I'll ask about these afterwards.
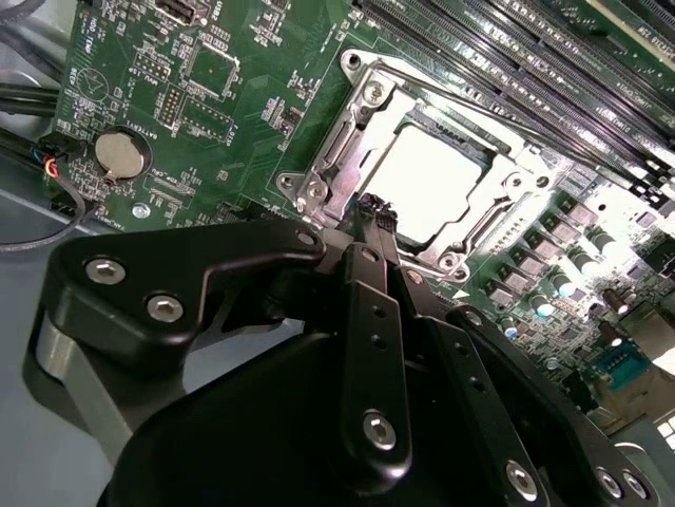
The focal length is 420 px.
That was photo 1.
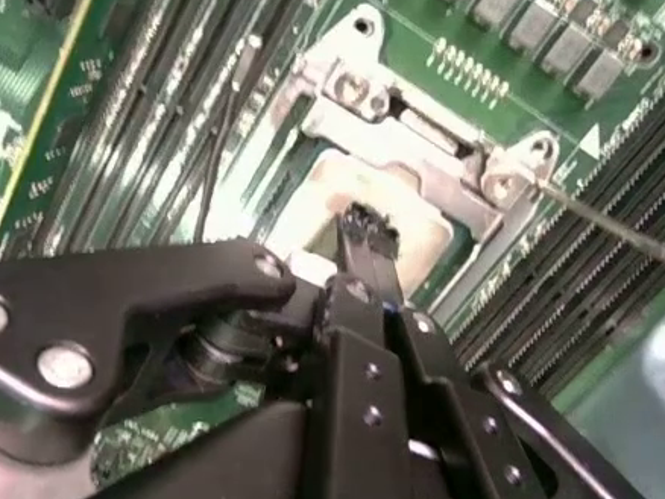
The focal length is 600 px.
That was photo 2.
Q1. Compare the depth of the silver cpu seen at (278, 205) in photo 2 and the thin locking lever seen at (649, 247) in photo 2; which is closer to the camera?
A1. the thin locking lever

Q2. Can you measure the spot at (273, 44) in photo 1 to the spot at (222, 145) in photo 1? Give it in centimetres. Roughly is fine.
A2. 5 centimetres

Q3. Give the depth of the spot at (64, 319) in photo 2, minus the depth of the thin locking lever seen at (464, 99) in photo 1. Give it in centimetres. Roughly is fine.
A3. -9 centimetres

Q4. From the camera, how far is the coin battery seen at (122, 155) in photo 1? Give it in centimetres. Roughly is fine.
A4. 17 centimetres

